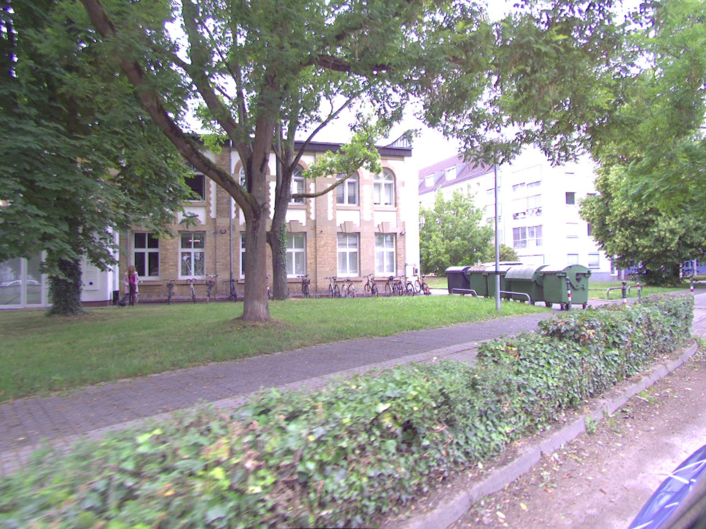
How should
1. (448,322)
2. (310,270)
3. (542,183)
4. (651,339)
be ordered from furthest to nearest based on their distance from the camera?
(542,183)
(310,270)
(448,322)
(651,339)

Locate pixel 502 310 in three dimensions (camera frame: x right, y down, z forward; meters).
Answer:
(4.07, 1.22, 12.22)

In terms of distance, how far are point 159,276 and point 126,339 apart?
45.4ft

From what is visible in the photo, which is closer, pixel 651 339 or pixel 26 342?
pixel 651 339

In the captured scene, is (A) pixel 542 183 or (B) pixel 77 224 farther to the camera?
(A) pixel 542 183

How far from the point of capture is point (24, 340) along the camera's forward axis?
7.78m

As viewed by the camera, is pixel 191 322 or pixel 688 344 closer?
pixel 688 344

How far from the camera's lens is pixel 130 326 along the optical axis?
9.06 meters

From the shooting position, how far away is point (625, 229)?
29.3 meters

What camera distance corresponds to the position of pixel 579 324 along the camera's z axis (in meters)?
4.71

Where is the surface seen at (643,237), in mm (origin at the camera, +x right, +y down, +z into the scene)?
(18366, -1652, 28727)

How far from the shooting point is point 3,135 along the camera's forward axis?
8409 millimetres

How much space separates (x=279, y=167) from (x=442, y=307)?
326 inches

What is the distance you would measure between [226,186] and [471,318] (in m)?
6.54

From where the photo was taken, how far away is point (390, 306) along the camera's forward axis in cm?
1382

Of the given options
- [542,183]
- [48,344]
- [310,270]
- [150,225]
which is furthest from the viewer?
[542,183]

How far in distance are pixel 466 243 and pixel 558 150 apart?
97.3ft

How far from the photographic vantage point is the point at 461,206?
4024 cm

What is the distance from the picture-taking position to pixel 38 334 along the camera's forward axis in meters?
8.76

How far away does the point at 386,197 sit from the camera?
2445cm

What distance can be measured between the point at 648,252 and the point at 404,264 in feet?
53.3

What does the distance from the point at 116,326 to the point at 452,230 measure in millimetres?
33218

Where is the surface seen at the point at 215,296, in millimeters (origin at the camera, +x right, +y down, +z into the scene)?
(-6688, 1472, 20947)
